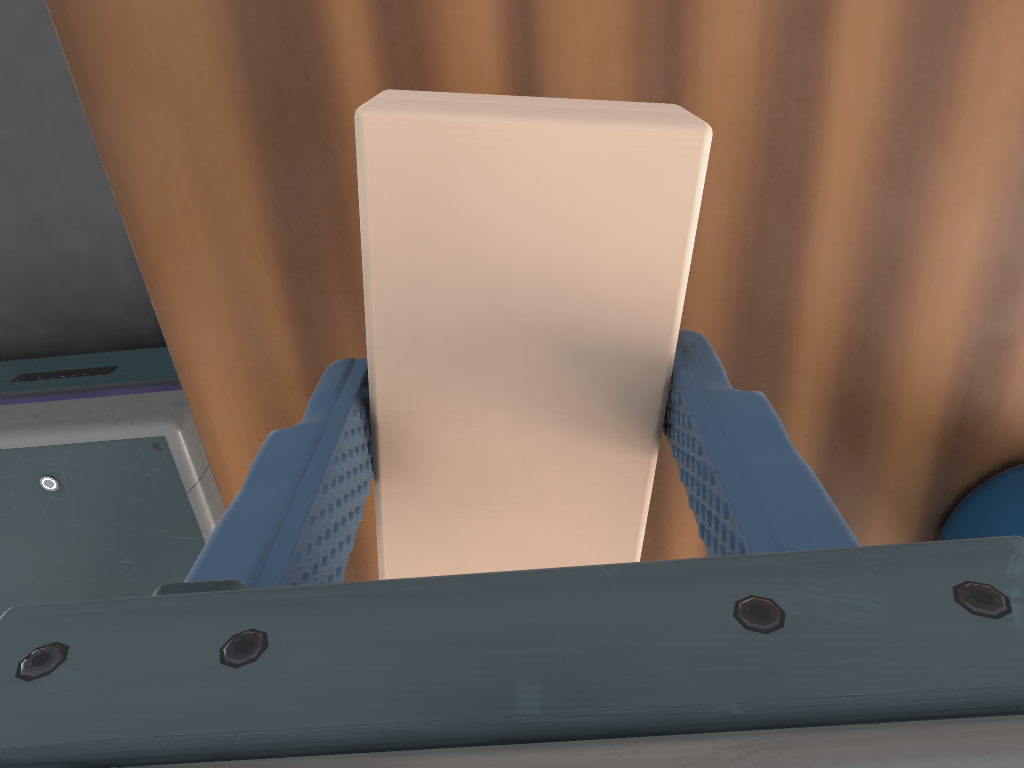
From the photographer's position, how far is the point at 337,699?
0.065 m

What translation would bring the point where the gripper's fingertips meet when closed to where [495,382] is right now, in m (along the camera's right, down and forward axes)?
(-0.004, 0.000, -0.024)

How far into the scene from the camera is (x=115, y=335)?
3.445 feet

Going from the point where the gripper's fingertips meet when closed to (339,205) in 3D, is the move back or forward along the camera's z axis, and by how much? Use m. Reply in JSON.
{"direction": "forward", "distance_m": 0.045}

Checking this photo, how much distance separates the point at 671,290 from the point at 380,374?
0.058 metres

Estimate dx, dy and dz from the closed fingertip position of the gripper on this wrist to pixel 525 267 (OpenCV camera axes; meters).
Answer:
(0.001, -0.021, -0.035)

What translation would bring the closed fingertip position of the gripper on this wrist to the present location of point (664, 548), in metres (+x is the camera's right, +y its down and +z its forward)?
(0.056, 0.062, 0.106)

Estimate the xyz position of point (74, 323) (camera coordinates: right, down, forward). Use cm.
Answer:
(-63.7, -8.8, 104.1)

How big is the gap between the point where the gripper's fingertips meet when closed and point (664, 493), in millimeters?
115

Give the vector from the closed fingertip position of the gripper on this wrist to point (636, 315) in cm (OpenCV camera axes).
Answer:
(2.2, -1.3, -3.0)

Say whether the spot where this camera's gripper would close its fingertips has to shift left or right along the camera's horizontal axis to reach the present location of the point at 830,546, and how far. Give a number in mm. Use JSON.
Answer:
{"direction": "right", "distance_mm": 40}

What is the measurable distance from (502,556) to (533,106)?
0.095 meters

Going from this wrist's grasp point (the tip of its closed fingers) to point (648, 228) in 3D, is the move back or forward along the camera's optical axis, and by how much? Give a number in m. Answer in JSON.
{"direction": "back", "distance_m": 0.038}

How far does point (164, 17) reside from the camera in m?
0.186

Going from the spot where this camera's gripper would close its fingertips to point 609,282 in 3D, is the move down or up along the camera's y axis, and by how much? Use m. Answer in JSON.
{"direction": "up", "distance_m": 0.018}

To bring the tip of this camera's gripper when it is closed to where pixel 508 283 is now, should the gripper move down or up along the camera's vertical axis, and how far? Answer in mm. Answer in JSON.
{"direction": "up", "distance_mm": 18}

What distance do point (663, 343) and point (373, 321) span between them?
55 mm

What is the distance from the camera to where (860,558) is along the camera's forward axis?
74 millimetres

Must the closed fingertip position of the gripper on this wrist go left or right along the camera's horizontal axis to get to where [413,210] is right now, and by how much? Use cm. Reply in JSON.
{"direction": "left", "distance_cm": 1.8}

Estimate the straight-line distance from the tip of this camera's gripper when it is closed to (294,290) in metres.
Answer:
0.094
